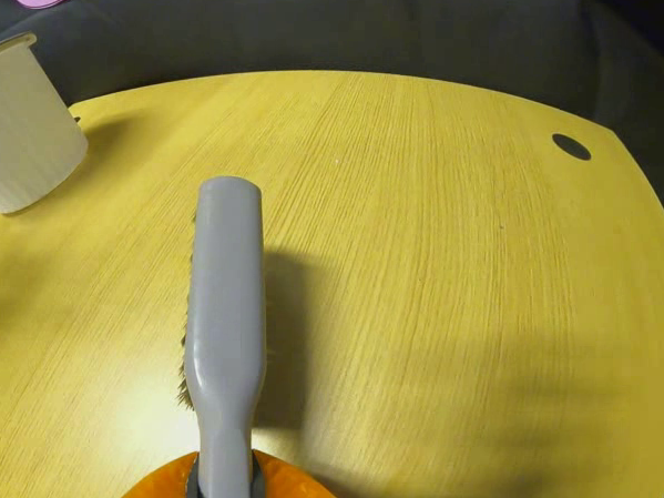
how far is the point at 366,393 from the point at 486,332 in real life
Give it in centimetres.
Looks like 7.7 cm.
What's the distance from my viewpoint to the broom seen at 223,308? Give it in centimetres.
12.1 cm or so.
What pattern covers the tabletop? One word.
Woodgrain
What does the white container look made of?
It looks like it is made of plastic.
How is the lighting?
Light from above leaves a bright glare on the lower left of the table and soft shadows.
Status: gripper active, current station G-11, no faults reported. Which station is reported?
Station G-11
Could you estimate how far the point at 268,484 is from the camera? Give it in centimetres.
Depth: 9.5 cm.
